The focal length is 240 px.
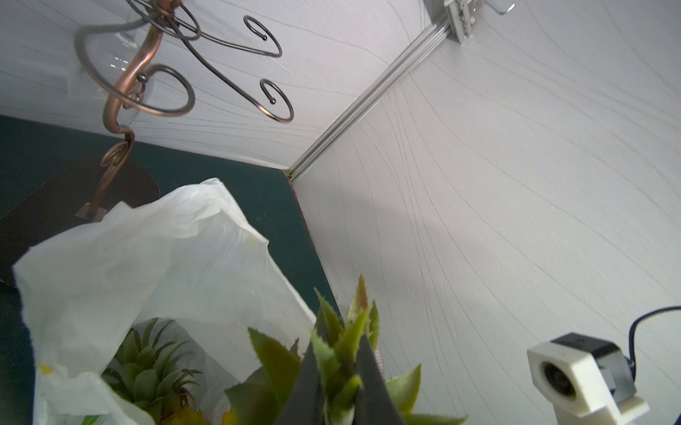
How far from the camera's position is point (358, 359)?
0.07 m

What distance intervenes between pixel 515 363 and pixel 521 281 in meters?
0.15

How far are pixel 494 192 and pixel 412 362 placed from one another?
40.8cm

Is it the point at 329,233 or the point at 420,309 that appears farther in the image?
the point at 329,233

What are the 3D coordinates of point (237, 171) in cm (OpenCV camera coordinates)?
(-24.9, -7.9, 59.8)

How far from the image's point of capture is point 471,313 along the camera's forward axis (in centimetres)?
50.1

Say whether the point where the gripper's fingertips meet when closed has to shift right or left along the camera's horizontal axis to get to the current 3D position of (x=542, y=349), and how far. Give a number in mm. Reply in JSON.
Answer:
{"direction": "right", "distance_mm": 145}

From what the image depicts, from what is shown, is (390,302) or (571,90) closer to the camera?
(571,90)

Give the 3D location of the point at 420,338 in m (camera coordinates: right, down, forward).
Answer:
(0.197, 0.293, 0.557)

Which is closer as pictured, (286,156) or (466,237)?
(466,237)

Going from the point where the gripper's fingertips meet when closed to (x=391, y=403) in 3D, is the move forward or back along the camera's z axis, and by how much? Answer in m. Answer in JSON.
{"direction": "back", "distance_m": 0.036}

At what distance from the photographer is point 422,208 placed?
0.56 meters

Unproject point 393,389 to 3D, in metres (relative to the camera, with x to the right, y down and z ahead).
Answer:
(0.020, 0.061, 0.085)

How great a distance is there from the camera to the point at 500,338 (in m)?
0.47

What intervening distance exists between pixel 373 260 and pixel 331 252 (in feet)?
0.45

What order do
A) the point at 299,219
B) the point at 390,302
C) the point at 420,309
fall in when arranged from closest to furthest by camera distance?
the point at 420,309 → the point at 390,302 → the point at 299,219

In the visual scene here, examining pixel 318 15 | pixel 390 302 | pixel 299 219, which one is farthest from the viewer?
pixel 299 219

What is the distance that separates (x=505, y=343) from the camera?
1.530ft

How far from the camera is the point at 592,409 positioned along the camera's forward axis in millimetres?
142

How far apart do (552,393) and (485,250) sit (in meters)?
0.37

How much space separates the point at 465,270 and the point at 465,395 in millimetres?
245

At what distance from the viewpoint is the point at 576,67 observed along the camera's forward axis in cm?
41.8

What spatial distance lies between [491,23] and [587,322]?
558 mm

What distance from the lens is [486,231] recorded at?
490mm

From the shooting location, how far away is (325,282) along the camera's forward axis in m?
0.62

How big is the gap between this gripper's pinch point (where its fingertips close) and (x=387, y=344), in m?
0.59

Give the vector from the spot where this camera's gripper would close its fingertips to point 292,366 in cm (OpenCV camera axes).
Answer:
(-1.6, 0.4, -0.8)
